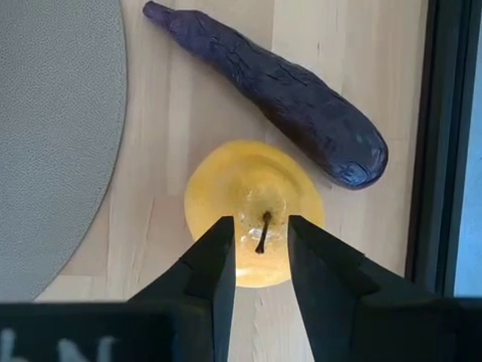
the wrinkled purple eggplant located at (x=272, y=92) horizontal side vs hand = right
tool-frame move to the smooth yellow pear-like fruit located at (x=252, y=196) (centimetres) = 0.0 left / 0.5 up / 2.0 forward
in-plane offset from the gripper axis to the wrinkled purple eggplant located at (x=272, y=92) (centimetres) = 1.5 right / 3.8 up
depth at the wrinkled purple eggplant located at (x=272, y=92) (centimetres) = 17.4
